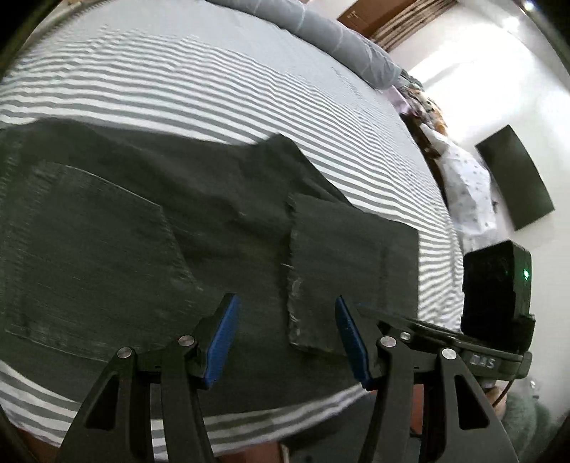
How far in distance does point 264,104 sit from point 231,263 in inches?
8.98

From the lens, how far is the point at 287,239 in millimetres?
193

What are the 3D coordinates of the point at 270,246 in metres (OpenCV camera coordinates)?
(-0.013, 0.005, 0.181)

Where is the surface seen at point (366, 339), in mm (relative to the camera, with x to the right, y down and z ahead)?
(32, 40, 77)

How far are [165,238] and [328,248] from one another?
14.8cm

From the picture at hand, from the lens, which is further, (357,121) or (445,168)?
(445,168)

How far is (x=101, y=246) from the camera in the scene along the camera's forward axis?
0.100 meters

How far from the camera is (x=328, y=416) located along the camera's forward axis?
154mm

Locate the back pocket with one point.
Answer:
(86, 256)

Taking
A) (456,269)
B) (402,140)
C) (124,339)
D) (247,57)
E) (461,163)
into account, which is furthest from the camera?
(461,163)

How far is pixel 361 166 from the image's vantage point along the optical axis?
0.349m

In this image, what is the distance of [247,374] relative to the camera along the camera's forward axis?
0.128m

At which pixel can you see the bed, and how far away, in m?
[214, 92], 0.212 m

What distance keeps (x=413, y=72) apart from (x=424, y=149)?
1.544 meters

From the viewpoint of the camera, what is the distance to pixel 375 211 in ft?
1.049

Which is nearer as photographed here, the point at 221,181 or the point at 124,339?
the point at 124,339

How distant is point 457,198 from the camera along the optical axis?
4.300 feet

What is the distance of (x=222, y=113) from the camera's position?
207 mm

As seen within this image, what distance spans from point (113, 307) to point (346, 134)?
16.70 inches
